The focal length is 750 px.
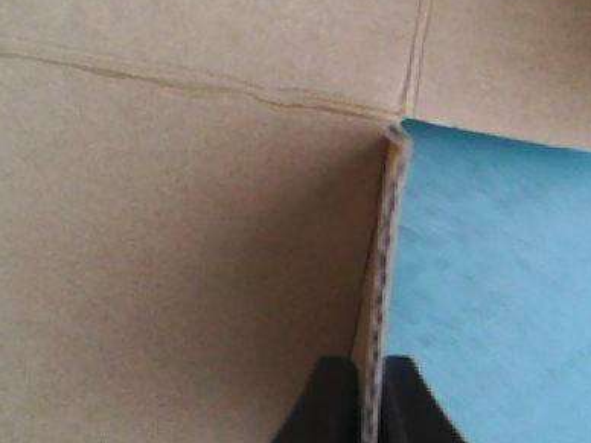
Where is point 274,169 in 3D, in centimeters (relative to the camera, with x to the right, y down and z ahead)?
(-0.5, -1.2, 17.7)

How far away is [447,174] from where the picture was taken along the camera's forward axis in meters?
0.20

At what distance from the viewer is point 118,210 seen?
178 mm

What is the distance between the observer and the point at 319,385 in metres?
0.11

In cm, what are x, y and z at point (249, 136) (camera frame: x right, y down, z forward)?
(-1.1, -2.0, 17.5)

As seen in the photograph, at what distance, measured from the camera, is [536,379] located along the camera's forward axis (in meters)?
0.20

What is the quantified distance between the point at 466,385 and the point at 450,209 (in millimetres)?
49

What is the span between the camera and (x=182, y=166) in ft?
0.58

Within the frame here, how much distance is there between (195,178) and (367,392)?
0.281ft

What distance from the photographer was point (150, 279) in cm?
18.0

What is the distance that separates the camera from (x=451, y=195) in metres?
0.20

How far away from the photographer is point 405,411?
0.10 meters

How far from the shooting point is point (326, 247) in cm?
17.8

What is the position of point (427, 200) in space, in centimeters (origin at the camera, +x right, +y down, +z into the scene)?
(3.5, -0.6, 19.6)
